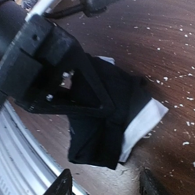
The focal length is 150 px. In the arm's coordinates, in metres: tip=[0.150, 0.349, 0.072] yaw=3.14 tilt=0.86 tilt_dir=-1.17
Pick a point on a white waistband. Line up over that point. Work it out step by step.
White waistband: at (143, 123)
Spot straight below the gripper: (131, 165)
Error right in the image ~ 0.020 m
Error up in the image ~ 0.041 m
Image right, in the arm's axes = (cos(yaw), sin(yaw)) = (cos(3.14), sin(3.14)) = (-1.000, 0.002)
Image up, in the arm's axes = (-sin(yaw), cos(yaw)) = (-0.002, -1.000)
Move = error right * image right + error up * image up = 0.020 * (-1.000, 0.002) + 0.041 * (-0.002, -1.000) = (-0.020, -0.041) m
Target = tip + move = (0.150, 0.349) + (-0.020, -0.041) = (0.130, 0.308) m
Length of the move = sqrt((-0.020)**2 + (-0.041)**2) = 0.046 m
Lined up before moving (within 0.02 m)? 0.046 >= 0.02, so no
